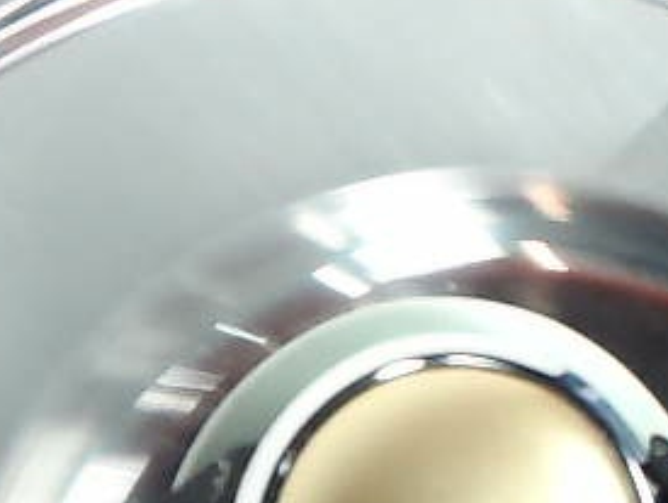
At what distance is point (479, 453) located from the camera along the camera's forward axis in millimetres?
104

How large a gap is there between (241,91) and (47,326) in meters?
0.139

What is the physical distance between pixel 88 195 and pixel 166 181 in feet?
0.109

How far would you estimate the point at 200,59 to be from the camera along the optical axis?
1.740ft

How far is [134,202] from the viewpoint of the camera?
48.7cm

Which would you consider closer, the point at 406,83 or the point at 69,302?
the point at 69,302

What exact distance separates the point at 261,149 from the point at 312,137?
2.3 centimetres

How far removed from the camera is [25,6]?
0.202 m

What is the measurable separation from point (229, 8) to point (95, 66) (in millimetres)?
70

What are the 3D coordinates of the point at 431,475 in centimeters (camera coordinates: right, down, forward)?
(0.9, 2.1, 10.3)

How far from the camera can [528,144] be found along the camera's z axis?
482mm

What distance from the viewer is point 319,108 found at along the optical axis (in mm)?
505

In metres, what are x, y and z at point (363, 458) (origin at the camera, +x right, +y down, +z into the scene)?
(0.003, 0.020, 0.106)

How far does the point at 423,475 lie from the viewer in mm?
103

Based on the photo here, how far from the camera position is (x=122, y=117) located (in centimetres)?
51.4

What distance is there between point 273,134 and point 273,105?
0.056ft

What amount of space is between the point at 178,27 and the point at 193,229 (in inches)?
4.76

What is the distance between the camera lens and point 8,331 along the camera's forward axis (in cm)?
45.8

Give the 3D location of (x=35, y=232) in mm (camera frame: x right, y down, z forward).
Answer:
(-125, -8, 483)
